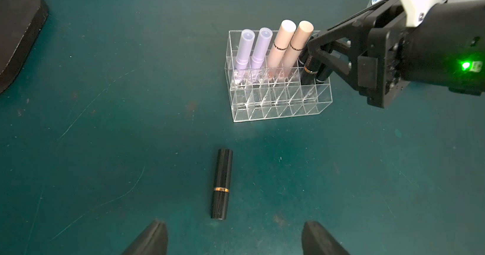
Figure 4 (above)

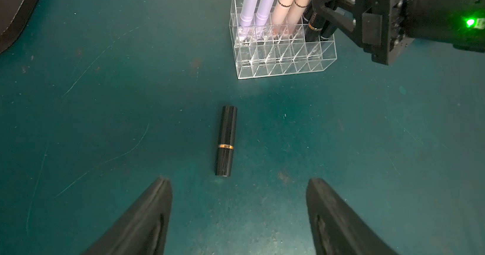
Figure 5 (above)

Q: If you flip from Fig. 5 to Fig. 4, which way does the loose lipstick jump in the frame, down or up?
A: down
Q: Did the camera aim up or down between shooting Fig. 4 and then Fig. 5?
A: down
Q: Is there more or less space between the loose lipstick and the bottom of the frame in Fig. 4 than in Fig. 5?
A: less
